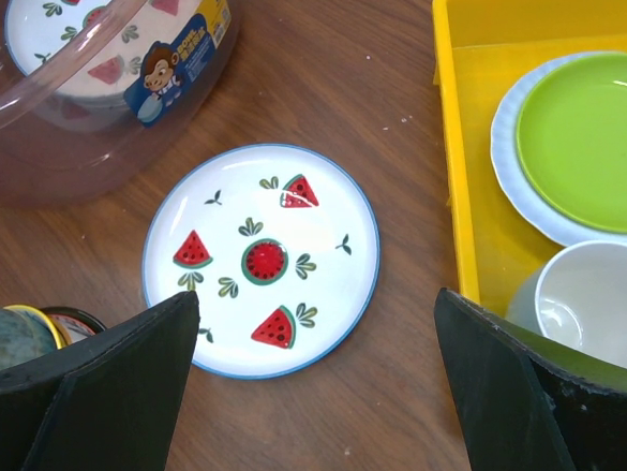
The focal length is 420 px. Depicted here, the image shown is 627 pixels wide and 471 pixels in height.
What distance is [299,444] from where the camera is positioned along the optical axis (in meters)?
0.322

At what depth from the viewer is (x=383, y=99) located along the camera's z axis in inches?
16.25

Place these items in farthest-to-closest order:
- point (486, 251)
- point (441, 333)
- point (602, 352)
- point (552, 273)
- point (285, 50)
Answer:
point (285, 50), point (486, 251), point (602, 352), point (552, 273), point (441, 333)

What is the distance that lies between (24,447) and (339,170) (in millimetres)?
330

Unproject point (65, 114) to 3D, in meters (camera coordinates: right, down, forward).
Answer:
(-0.178, -0.087, 0.305)

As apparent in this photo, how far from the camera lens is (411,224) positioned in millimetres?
367

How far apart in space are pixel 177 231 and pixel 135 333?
0.297 m

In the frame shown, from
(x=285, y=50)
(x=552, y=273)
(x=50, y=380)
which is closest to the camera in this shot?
(x=50, y=380)

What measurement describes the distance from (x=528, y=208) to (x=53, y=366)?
32.2 centimetres

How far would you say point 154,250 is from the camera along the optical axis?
377mm

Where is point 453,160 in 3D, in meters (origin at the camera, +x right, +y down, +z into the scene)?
(0.104, -0.055, 0.312)

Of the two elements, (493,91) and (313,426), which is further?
(493,91)

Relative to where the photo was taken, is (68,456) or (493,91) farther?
(493,91)

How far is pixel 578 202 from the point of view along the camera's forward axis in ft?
1.034

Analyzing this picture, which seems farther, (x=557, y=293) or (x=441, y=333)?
(x=557, y=293)

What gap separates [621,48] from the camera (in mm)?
389

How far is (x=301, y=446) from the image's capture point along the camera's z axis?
1.055 feet

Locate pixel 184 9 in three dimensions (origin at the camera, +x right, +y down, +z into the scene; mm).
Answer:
(-104, -183, 346)

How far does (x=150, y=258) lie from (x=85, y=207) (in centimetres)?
10.8

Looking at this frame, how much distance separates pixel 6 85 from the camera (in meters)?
0.491

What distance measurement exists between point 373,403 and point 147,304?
204 millimetres

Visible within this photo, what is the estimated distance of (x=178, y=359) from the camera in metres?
0.126

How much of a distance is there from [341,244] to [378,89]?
16.6cm
